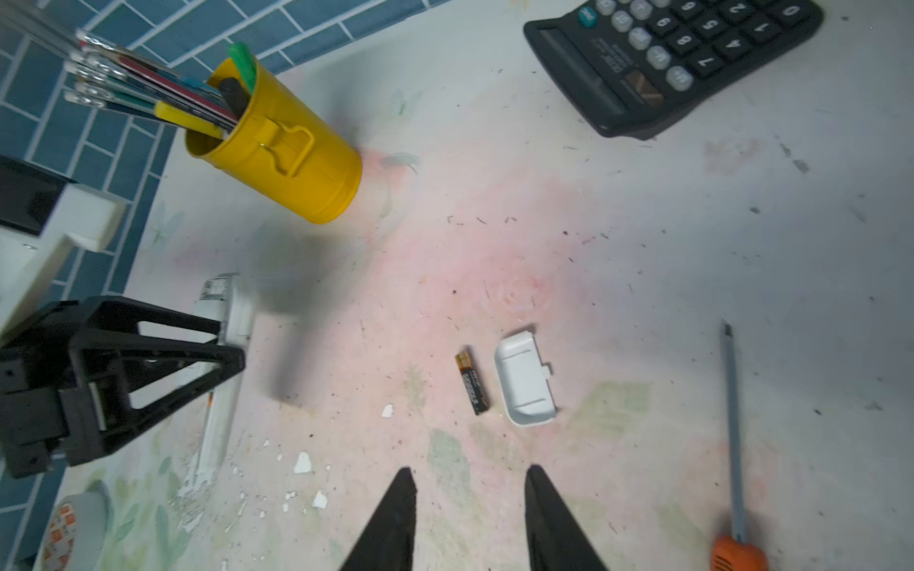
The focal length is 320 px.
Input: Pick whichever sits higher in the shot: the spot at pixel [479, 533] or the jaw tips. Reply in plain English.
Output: The jaw tips are higher in the shot.
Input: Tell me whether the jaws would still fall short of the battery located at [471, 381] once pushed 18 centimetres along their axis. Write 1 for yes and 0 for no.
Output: 0
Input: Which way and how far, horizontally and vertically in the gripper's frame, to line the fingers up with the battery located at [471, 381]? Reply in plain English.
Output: The sideways and vertical offset from the gripper's axis to the battery located at [471, 381] is 0.7 centimetres right and 6.6 centimetres down.
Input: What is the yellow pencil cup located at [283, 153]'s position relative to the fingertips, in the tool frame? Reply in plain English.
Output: It needs 14.9 centimetres left, 6.8 centimetres up and 23.4 centimetres forward.
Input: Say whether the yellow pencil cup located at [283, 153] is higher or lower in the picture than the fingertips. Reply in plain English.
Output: In the picture, the yellow pencil cup located at [283, 153] appears higher than the fingertips.
